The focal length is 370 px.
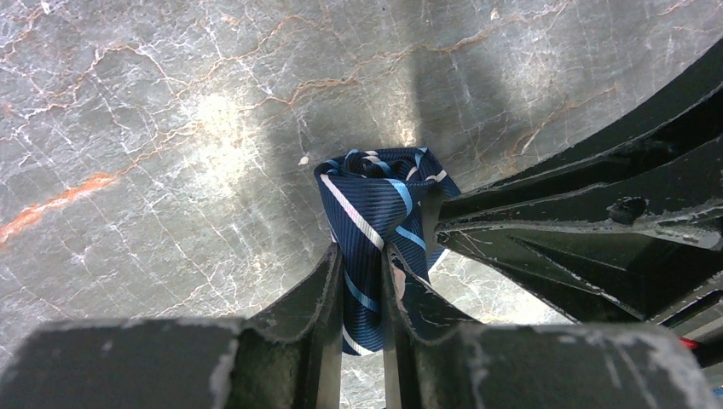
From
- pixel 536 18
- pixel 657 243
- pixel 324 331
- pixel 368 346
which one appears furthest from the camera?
pixel 536 18

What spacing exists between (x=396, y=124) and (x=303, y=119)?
4.2 cm

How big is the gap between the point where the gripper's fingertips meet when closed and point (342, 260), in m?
0.024

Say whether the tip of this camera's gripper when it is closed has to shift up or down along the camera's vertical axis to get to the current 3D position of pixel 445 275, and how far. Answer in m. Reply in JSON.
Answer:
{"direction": "down", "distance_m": 0.020}

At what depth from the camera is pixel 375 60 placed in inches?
6.22

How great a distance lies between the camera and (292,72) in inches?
6.04

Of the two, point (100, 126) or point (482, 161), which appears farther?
point (482, 161)

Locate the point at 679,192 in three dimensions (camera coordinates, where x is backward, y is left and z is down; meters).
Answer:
(-0.087, -0.075, -0.003)

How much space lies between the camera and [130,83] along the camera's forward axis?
0.471 feet

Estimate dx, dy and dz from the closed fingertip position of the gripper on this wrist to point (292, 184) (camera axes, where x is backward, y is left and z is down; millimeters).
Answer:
(-19, 32, -28)

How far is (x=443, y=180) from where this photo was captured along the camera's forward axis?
0.529 feet

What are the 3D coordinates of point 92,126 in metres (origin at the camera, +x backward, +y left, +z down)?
(-0.146, 0.110, -0.032)

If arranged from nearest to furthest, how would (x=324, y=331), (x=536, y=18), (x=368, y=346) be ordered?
(x=324, y=331) < (x=368, y=346) < (x=536, y=18)

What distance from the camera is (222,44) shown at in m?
0.145

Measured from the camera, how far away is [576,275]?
12.8 centimetres

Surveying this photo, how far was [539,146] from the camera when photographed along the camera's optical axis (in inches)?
7.33

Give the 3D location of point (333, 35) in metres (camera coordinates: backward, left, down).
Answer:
(-0.152, 0.014, -0.070)

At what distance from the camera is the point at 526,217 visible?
0.125 metres

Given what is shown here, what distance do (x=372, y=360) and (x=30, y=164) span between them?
185 millimetres

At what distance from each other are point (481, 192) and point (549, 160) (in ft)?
0.093

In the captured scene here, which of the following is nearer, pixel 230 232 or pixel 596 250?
pixel 596 250

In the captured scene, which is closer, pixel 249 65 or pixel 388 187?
pixel 388 187

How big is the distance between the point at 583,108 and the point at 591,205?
0.328ft

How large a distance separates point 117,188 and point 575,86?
21.6 centimetres

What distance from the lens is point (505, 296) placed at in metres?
0.213

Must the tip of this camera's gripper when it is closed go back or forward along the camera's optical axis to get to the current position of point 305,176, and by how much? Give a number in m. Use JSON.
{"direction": "forward", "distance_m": 0.019}
